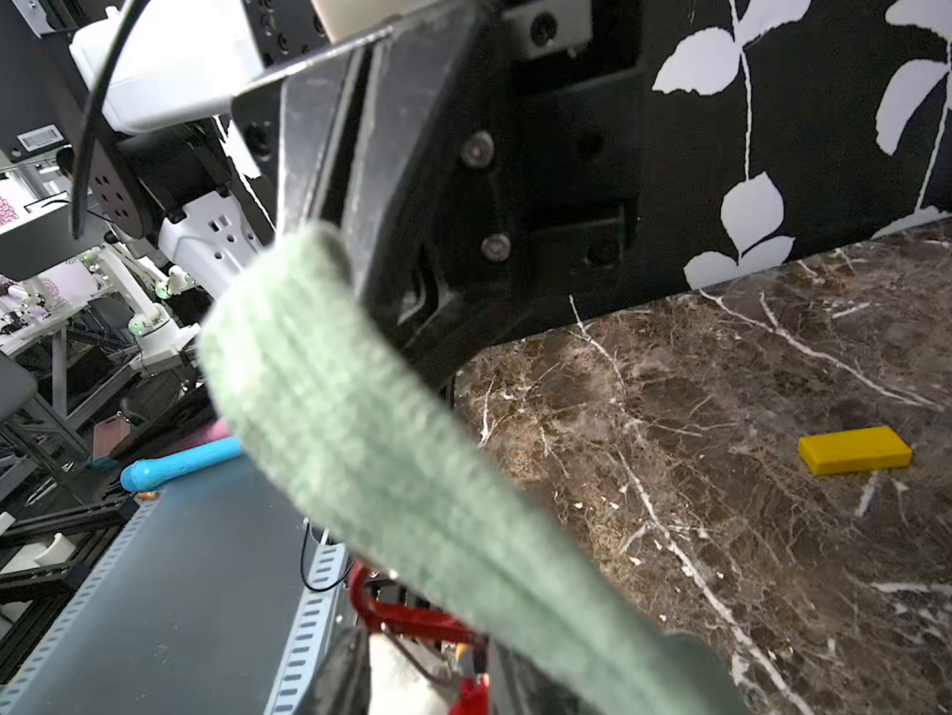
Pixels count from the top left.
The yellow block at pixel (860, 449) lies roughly 41.9cm from the fingertips.
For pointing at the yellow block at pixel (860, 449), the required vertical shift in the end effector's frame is down.
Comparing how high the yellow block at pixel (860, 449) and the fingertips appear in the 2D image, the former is higher.
